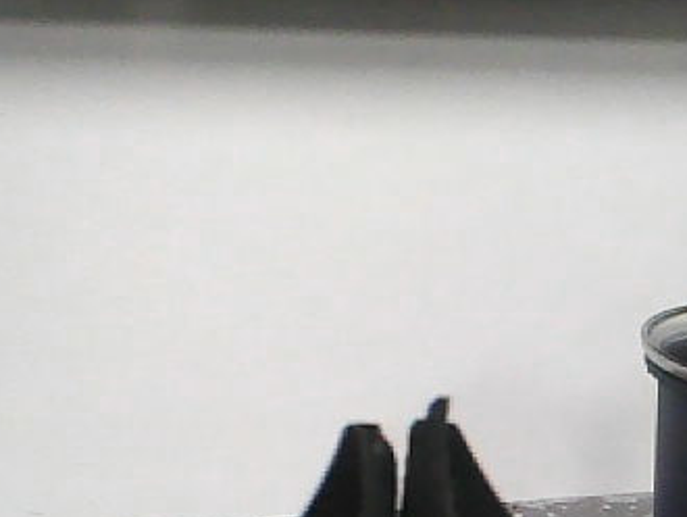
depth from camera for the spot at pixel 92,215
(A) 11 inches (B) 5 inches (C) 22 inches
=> (C)
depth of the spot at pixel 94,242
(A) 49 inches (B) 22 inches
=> (B)
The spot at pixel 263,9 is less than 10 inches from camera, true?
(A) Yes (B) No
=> (B)
